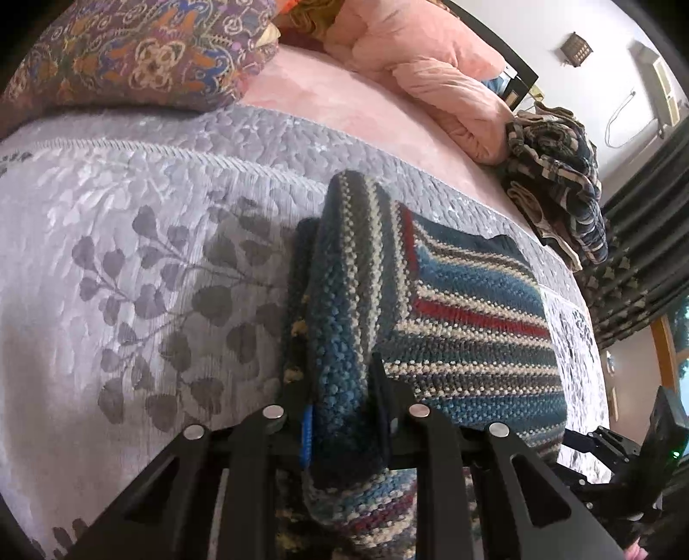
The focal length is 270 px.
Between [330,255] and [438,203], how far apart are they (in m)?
0.28

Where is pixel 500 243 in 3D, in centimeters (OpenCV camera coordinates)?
(15.6, -4.9, 22.8)

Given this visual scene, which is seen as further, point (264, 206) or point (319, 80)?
point (319, 80)

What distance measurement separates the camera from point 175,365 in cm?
12.8

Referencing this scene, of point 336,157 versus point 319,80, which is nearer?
point 336,157

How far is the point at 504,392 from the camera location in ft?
0.44

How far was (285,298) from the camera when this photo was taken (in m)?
0.18

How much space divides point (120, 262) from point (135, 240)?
0.066ft

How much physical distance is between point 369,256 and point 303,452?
0.310ft

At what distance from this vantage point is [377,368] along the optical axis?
0.345 ft

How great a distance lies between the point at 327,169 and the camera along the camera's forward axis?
10.39 inches

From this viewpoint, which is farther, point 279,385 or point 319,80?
point 319,80

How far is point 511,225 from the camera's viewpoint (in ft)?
1.44

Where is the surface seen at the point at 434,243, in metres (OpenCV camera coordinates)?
(0.065, -0.036, 0.181)

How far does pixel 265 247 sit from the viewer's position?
7.48 inches

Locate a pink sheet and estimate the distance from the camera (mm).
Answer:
[344, 107], 388 mm

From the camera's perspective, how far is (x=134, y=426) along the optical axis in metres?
0.10

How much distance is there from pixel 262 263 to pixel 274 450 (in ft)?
0.46

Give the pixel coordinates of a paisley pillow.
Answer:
(142, 51)
